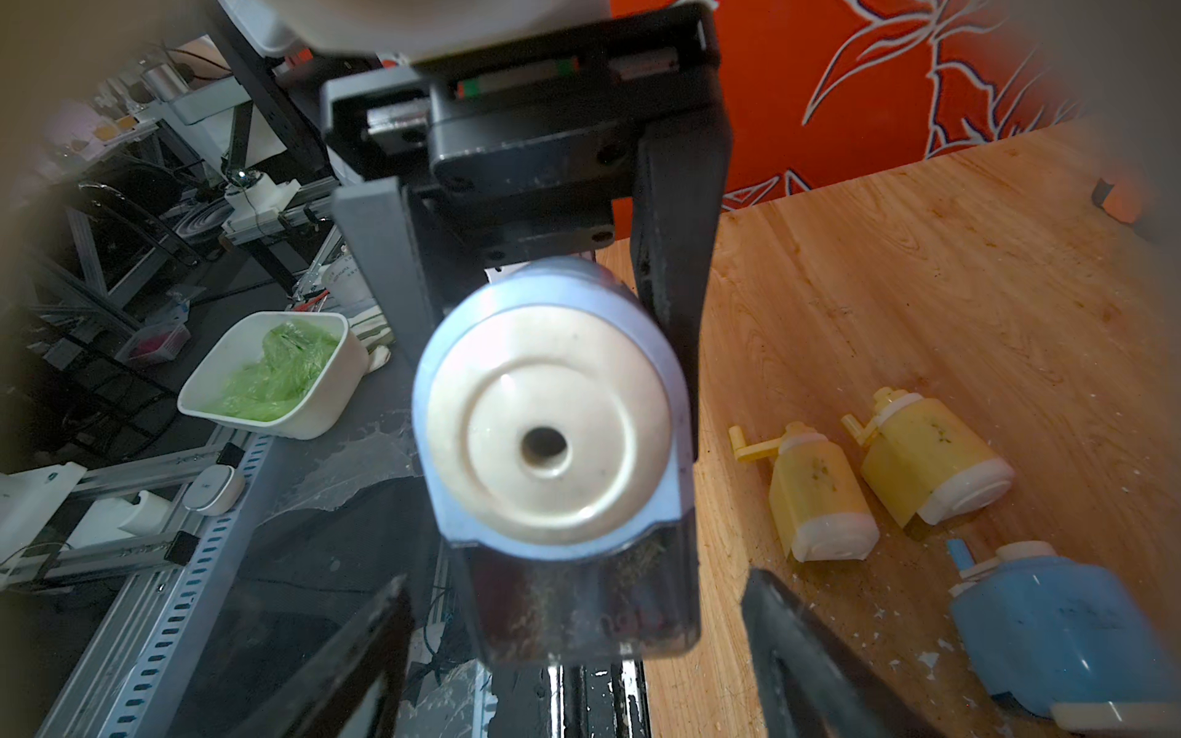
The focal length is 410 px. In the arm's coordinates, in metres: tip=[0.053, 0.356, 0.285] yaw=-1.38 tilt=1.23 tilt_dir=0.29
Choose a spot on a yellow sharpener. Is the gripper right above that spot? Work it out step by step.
Yellow sharpener: pixel (932, 472)
Going straight down, the gripper lands at: (580, 595)
Gap right in the picture ≈ 0.190 m
Gap up in the picture ≈ 0.109 m
Picture right, in the arm's axes = (cos(yaw), sin(yaw)) = (cos(-1.38), sin(-1.38)) = (0.190, -0.982)
Picture up, in the arm's axes = (-sin(yaw), cos(yaw)) = (0.982, 0.190)
Move = gap right × picture right + gap up × picture up = 0.190 × (0.190, -0.982) + 0.109 × (0.982, 0.190) = (0.143, -0.166) m
Target = tip + move = (0.053, 0.356) + (0.143, -0.166) = (0.196, 0.190) m
Length of the move = √(0.143² + (-0.166)²) = 0.219 m
Lined up (within 0.02 m)? 0.219 ≥ 0.02, so no
